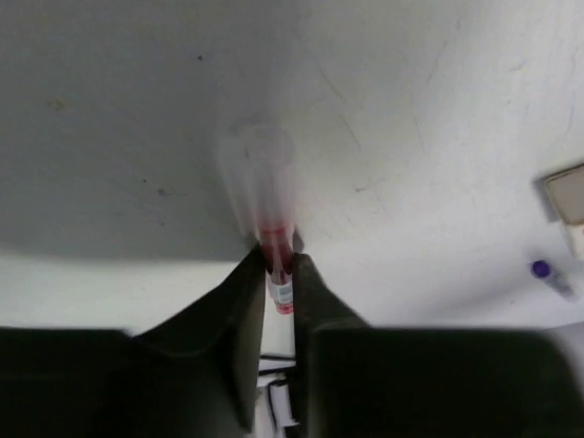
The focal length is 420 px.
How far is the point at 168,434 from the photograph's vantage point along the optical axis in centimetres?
5.1

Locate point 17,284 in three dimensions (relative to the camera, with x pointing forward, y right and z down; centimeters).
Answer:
(13.9, -9.2, 2.2)

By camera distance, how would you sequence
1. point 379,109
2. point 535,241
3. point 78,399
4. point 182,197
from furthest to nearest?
point 535,241
point 182,197
point 379,109
point 78,399

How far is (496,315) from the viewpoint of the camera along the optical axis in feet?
1.37

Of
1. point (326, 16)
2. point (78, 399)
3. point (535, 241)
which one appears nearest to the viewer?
point (78, 399)

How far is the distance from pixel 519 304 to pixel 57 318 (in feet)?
1.19

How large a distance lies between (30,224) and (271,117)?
69 mm

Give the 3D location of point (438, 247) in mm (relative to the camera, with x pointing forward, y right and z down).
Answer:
(173, 61, 12)

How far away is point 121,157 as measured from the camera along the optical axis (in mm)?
83

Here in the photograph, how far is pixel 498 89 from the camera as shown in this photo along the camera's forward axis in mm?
82

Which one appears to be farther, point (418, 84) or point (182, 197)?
point (182, 197)

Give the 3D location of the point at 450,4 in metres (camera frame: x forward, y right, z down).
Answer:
(0.061, 0.024, -0.032)

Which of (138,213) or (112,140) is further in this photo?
(138,213)

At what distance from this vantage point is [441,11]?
0.06m

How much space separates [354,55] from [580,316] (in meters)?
0.68

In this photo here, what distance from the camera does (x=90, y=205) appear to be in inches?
3.89

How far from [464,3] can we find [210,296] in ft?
0.26

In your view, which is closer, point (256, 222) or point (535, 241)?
point (256, 222)

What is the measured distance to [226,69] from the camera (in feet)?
0.22

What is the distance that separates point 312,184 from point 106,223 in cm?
5.5

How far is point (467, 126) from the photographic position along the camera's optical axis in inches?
3.64

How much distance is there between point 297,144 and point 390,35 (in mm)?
31

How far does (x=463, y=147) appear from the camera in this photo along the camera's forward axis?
0.330ft
